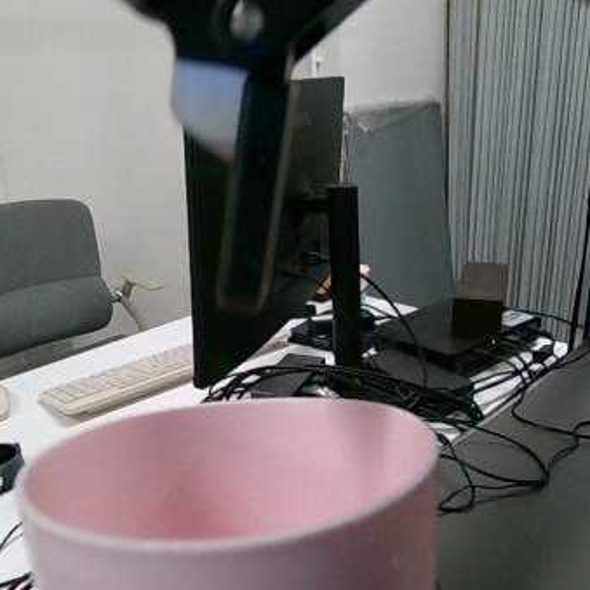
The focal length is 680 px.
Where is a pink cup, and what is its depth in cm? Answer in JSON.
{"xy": [230, 552], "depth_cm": 8.1}
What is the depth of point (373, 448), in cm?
12.5
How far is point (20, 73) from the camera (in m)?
2.08
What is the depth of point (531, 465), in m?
0.85
